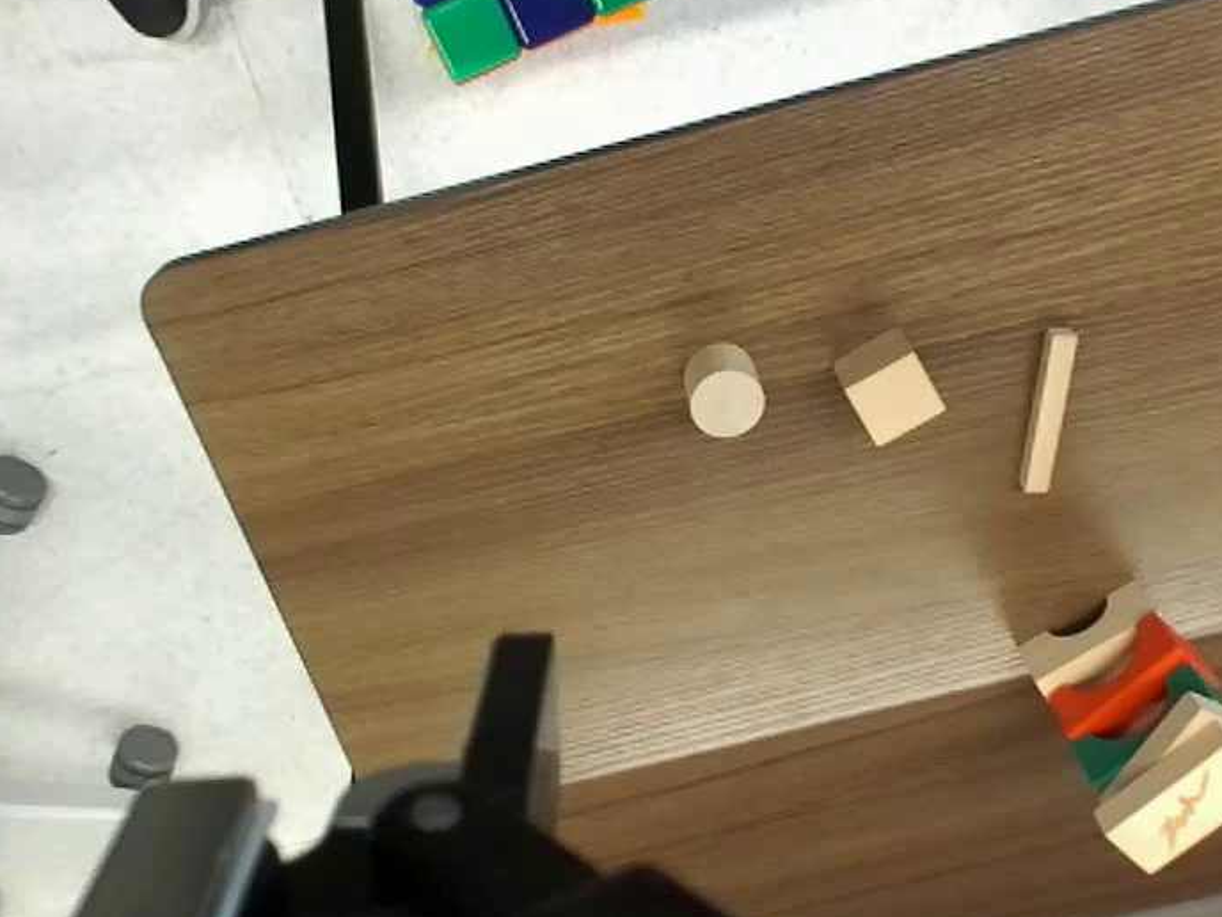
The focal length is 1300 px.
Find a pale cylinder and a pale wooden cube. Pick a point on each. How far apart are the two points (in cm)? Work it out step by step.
Pale cylinder: at (720, 370), depth ~ 50.0 cm
Pale wooden cube: at (885, 382), depth ~ 50.9 cm
Difference across the image ~ 6.5 cm
Depth difference = 50.9 - 50.0 = 0.9 cm
Straight-line distance = sqrt(difference across the image**2 + depth difference**2) = sqrt(6.5**2 + 0.9**2) = 6.6 cm
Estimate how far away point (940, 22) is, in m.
1.168
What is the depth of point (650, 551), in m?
0.569
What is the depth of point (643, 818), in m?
0.648
